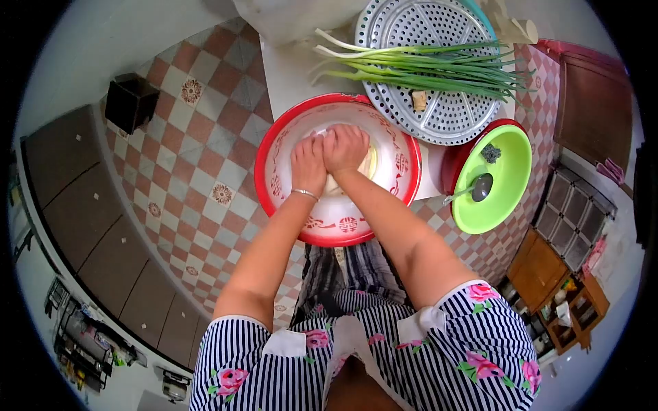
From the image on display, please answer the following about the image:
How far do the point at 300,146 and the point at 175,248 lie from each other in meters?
1.411

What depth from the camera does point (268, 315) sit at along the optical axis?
27.9 cm

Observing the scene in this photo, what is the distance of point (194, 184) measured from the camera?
1.028m

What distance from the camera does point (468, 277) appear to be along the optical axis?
8.65 inches

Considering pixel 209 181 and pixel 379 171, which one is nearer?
pixel 379 171

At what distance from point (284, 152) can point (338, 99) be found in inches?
7.76

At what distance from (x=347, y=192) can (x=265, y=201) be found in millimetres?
176

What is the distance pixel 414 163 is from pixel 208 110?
0.963 meters

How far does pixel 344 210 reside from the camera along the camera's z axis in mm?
575

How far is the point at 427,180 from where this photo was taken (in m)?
0.580

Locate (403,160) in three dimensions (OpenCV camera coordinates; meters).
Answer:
(0.172, -0.080, 0.465)

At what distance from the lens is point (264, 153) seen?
39.1 centimetres

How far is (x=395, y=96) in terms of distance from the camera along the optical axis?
0.331m

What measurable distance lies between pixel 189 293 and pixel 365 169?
1.851 metres

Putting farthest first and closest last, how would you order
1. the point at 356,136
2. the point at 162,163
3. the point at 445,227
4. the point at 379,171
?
1. the point at 445,227
2. the point at 162,163
3. the point at 379,171
4. the point at 356,136

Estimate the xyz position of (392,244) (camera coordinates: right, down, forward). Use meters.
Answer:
(0.102, 0.081, 0.326)

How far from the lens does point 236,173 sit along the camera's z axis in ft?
3.396

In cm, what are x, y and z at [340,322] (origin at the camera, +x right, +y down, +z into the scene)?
(1.6, 18.9, 27.1)

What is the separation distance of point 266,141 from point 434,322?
393mm

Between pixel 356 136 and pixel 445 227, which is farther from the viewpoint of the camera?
pixel 445 227

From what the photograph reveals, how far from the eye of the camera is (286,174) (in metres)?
0.505

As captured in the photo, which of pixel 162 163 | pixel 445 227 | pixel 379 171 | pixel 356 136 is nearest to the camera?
pixel 356 136
